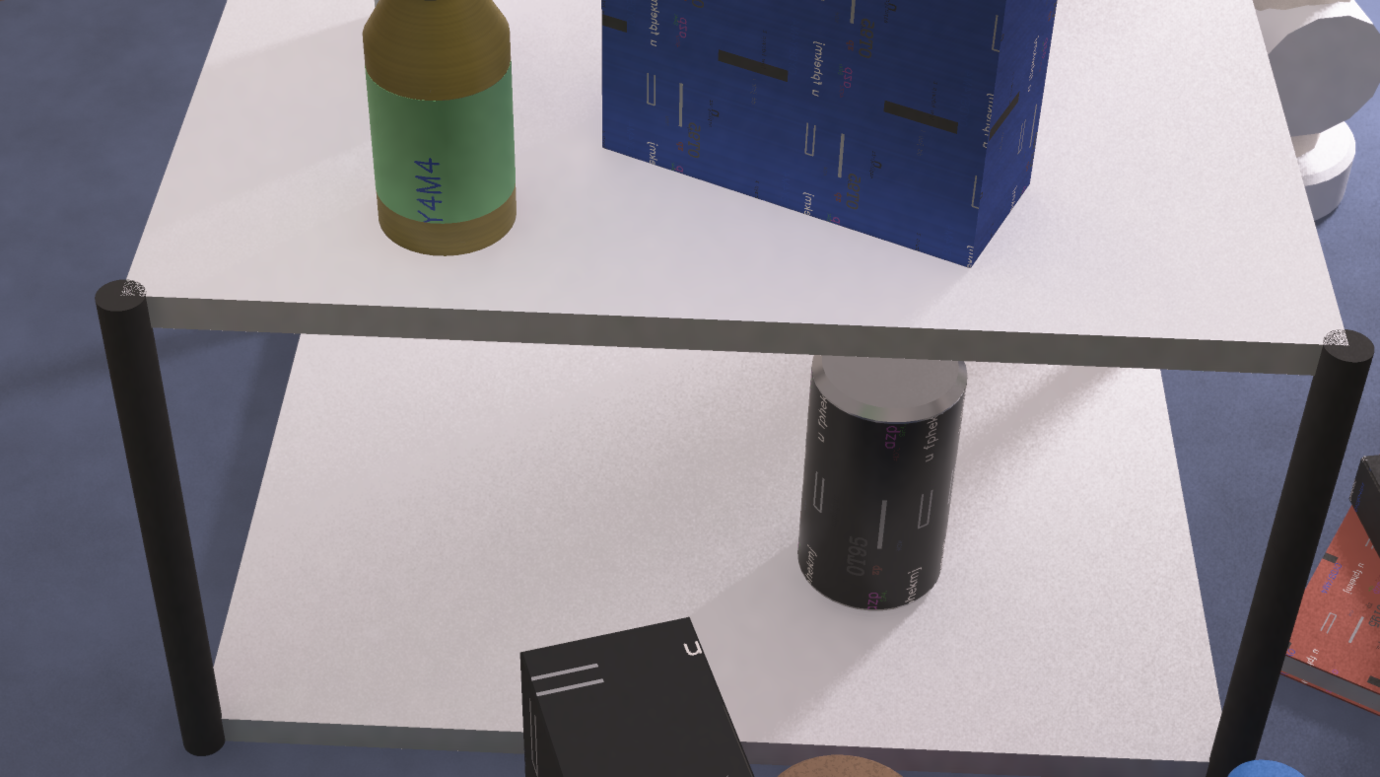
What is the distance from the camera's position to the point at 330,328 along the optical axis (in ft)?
2.655

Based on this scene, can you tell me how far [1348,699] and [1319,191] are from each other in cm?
35.1

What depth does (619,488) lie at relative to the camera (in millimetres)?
1066

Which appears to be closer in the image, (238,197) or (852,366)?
(238,197)

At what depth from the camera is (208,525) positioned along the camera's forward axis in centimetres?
106.3

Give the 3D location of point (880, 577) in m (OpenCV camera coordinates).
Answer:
(0.084, 0.083, 0.991)

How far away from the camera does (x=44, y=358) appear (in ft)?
3.772

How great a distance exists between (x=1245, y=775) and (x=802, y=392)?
323 mm

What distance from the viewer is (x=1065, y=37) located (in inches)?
37.11

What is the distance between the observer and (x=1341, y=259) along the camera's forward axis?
1234 mm

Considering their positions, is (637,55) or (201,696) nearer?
(637,55)

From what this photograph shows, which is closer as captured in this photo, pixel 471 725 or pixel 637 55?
pixel 637 55

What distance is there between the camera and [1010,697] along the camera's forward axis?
97.4 cm

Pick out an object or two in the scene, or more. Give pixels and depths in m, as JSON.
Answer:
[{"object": "can", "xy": [878, 476], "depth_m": 0.950}]

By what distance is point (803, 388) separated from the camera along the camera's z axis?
112.2 centimetres

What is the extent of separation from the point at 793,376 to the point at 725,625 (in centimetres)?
17.3

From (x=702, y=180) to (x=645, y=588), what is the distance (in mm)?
232

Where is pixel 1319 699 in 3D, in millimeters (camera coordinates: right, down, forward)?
(279, 138, 996)
